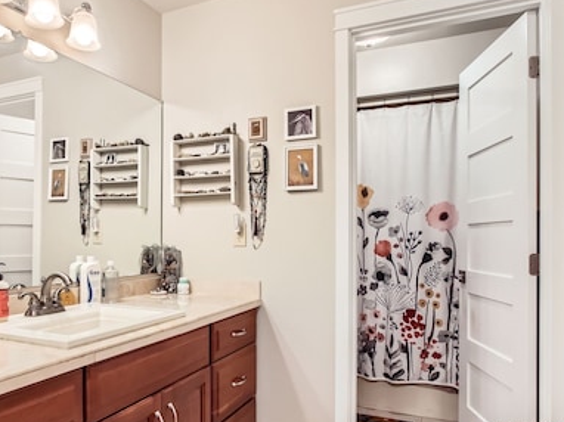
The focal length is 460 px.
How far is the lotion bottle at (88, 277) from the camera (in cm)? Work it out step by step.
Edge pixels: (90, 256), (90, 303)
Actual size ≈ 21.4 cm
Size in pixels = 303 − 256 = 47 px
Distance from the camera = focal length × actual size / size in pixels = 460 × 21.4 / 47 = 209.4 cm
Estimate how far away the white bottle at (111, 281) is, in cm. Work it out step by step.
Edge pixels: (110, 260), (111, 302)
Actual size ≈ 20.5 cm
Size in pixels = √((111 − 110)² + (302 − 260)²) = 42 px
Distance from the camera = focal length × actual size / size in pixels = 460 × 20.5 / 42 = 224.5 cm
